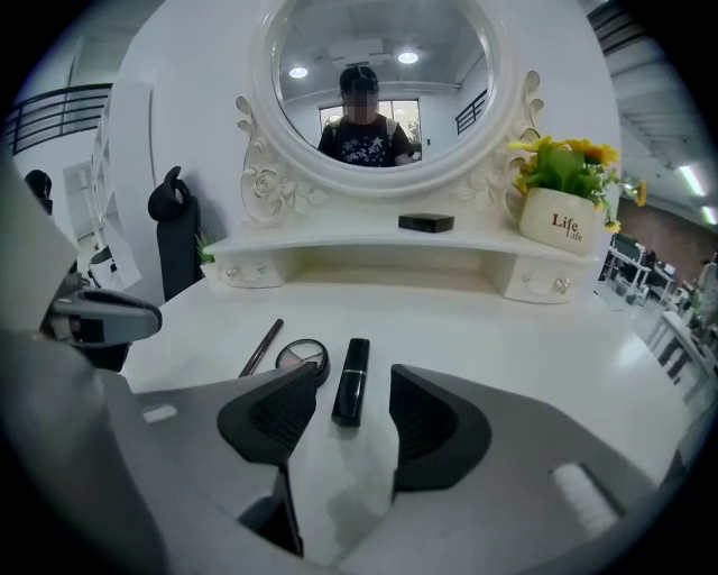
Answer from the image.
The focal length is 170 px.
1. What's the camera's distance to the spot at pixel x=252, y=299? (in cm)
26.6 centimetres
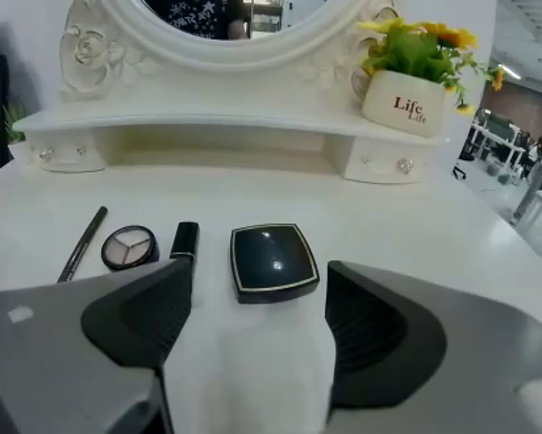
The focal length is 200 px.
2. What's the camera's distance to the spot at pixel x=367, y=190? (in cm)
28.0 centimetres
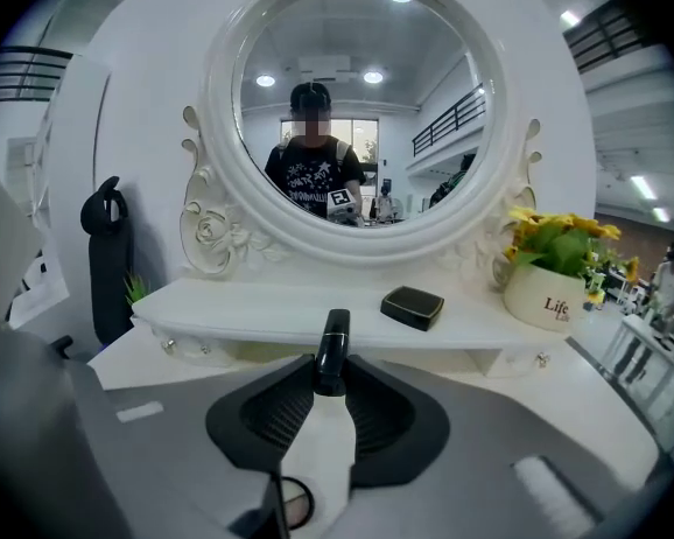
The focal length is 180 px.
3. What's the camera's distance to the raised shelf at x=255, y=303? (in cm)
23.0 centimetres
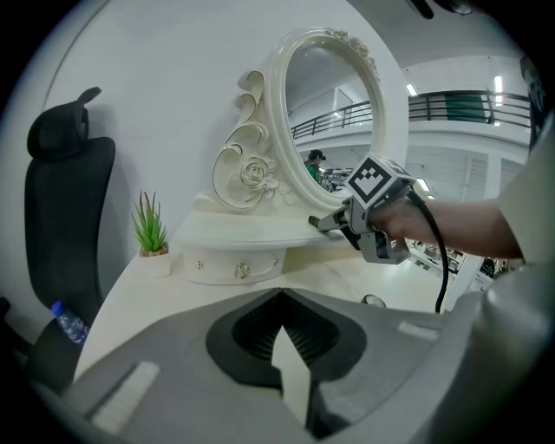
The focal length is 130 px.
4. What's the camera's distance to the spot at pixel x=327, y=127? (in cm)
355.2 centimetres
